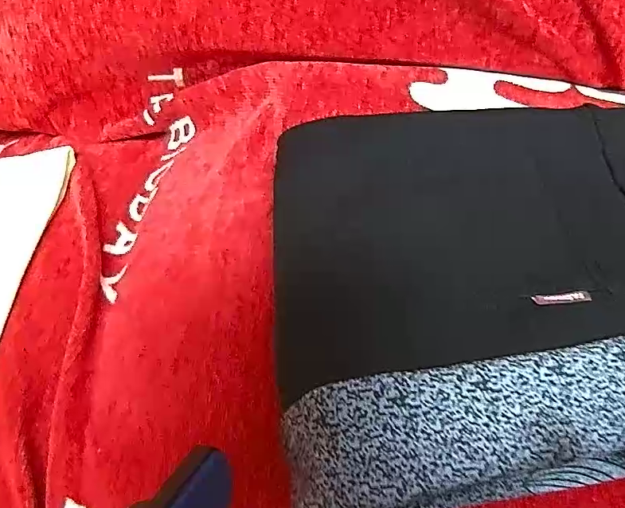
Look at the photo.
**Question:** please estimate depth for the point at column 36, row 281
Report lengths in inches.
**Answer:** 12 inches

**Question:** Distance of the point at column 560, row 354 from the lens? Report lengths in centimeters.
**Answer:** 14 centimeters

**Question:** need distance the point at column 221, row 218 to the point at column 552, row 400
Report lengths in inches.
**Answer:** 9 inches

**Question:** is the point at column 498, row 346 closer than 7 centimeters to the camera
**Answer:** nope

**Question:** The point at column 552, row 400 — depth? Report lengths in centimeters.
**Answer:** 13 centimeters

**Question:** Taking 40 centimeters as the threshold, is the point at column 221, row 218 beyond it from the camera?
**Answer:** nope

